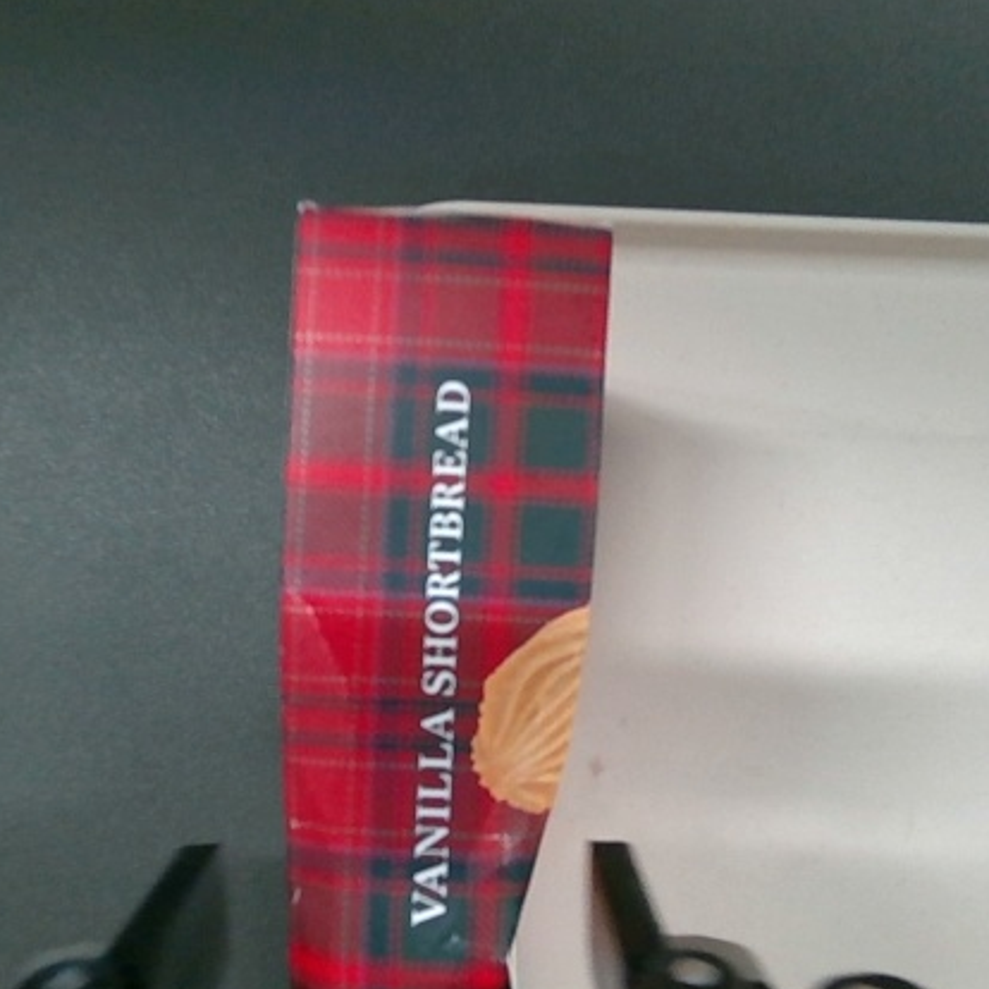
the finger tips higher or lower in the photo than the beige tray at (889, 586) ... lower
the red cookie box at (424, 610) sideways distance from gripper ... right: 0.6 cm
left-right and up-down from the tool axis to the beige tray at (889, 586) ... right: 11.6 cm / up: 3.8 cm
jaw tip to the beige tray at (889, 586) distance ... 14.1 cm
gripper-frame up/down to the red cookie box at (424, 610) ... up: 5.3 cm
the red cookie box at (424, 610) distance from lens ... 12.7 cm
